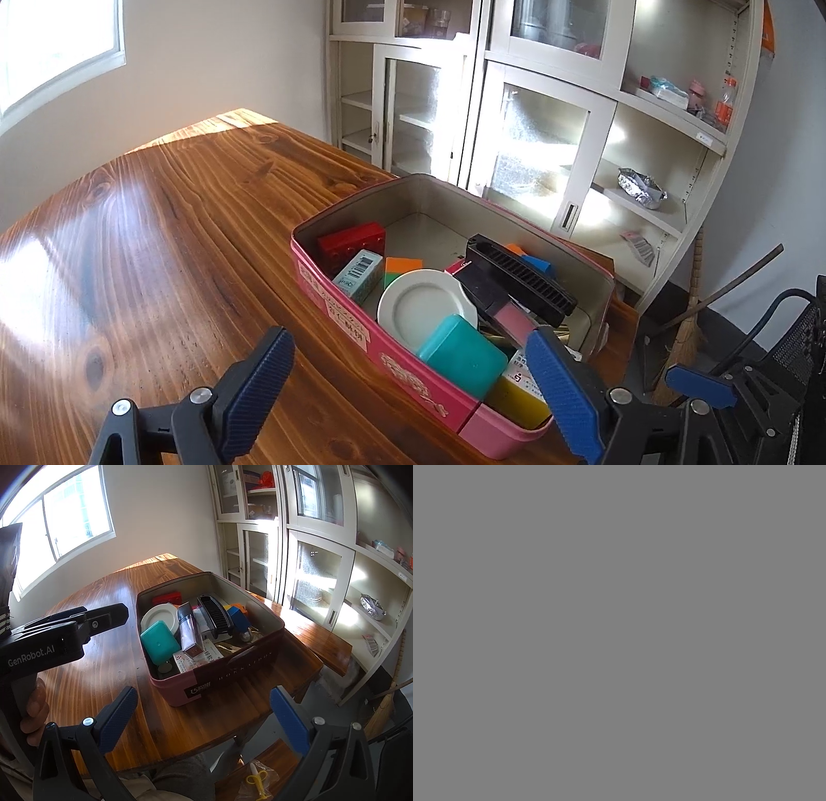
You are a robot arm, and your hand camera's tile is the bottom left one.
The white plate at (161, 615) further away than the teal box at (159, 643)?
Yes

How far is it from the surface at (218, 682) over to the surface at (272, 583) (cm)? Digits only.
109.9

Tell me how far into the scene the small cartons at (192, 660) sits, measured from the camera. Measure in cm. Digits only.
17.6

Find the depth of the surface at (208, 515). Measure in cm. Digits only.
119.7

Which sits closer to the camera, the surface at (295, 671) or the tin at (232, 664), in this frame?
tin at (232, 664)

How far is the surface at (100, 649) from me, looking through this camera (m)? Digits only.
0.288

